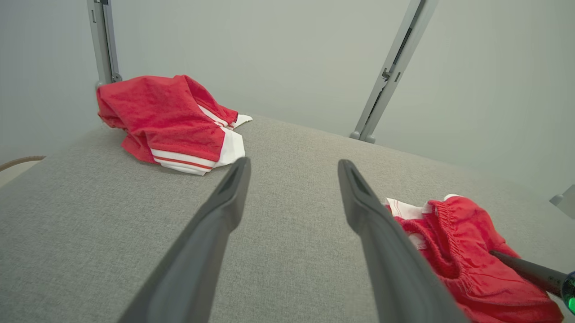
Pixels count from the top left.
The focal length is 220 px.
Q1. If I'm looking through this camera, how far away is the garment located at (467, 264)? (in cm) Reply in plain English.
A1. In camera coordinates, the garment located at (467, 264) has a depth of 22.3 cm.

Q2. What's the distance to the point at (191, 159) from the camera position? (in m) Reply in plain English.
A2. From where the picture was taken, the point at (191, 159) is about 0.288 m away.

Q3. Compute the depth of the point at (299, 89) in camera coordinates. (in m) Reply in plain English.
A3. The z-distance from the camera to the point at (299, 89) is 0.831 m.

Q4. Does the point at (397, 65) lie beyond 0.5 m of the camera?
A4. yep

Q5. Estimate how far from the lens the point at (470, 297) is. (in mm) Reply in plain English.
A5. Seen from the camera, the point at (470, 297) lies at a depth of 195 mm.

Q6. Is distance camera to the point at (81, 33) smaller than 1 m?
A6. yep

